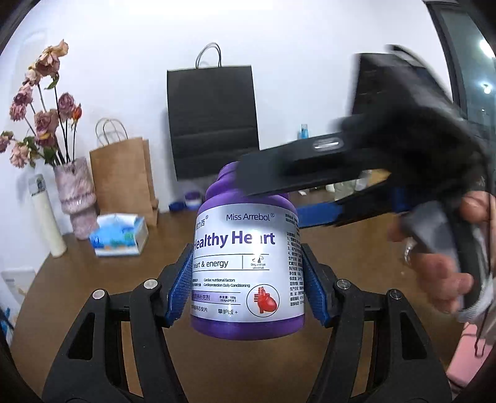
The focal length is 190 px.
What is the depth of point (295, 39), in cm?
61.0
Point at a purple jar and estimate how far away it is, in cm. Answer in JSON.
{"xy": [247, 294], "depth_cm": 7.3}
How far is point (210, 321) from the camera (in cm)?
7.0
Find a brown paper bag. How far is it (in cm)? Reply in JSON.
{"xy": [121, 167], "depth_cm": 46.3}
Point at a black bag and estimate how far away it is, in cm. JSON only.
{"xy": [212, 113], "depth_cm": 48.3}
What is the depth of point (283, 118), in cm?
71.5
